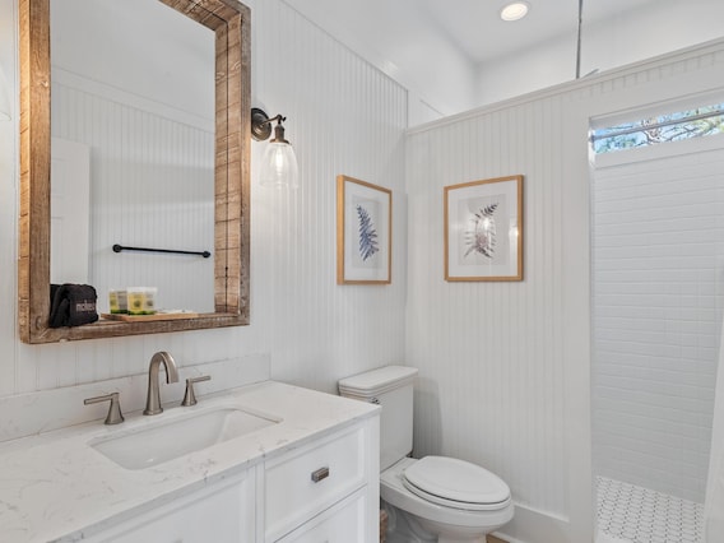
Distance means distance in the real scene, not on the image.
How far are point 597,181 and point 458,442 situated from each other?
1.86 m

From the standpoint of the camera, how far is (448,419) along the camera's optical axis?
2.19 m

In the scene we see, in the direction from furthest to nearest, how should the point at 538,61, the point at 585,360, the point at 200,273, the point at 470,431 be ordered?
1. the point at 538,61
2. the point at 470,431
3. the point at 585,360
4. the point at 200,273

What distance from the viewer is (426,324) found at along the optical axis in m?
2.28

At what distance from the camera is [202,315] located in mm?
1344

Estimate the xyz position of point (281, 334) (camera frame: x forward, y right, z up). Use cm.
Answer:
(164, -32, -25)

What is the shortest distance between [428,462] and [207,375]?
1.09 meters

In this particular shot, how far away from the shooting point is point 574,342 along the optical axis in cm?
180

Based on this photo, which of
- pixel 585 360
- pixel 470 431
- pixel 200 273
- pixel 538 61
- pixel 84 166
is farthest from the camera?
pixel 538 61

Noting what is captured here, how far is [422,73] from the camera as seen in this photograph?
2.53 metres

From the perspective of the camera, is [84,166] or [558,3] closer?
[84,166]

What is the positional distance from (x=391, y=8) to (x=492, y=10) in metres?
0.66

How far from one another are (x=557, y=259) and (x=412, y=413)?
1.02 metres

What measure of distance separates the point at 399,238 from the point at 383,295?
0.34 meters

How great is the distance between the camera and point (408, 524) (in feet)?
6.05

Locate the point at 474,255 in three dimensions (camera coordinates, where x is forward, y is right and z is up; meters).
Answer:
(2.10, 0.57, 0.08)

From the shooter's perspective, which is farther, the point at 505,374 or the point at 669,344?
the point at 669,344

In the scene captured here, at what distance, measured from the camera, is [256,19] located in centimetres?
155

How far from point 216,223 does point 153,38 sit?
0.59 metres

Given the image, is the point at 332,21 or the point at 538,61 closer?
the point at 332,21

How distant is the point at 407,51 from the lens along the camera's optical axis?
2390 millimetres

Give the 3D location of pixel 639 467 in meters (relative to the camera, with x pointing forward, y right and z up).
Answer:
(2.46, 1.65, -1.17)

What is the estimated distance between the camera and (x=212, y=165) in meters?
1.44
